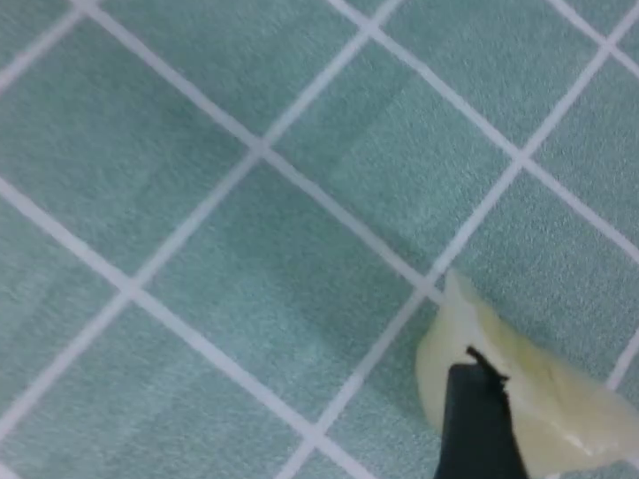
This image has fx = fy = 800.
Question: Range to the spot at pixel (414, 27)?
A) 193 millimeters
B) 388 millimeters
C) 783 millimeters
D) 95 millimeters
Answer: A) 193 millimeters

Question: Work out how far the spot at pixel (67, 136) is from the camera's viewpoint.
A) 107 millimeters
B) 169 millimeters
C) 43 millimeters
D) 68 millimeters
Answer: B) 169 millimeters

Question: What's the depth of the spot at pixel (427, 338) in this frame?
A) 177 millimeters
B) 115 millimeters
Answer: A) 177 millimeters

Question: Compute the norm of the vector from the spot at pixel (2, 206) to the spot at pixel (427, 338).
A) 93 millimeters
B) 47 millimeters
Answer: A) 93 millimeters

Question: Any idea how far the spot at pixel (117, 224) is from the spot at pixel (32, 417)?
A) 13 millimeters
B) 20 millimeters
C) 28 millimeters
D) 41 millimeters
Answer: D) 41 millimeters

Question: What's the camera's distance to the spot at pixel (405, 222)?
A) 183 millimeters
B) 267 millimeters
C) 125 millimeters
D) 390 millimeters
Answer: A) 183 millimeters

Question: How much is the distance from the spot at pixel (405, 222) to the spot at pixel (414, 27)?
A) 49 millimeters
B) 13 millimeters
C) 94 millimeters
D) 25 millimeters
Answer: A) 49 millimeters

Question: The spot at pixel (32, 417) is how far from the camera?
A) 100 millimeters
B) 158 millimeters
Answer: B) 158 millimeters

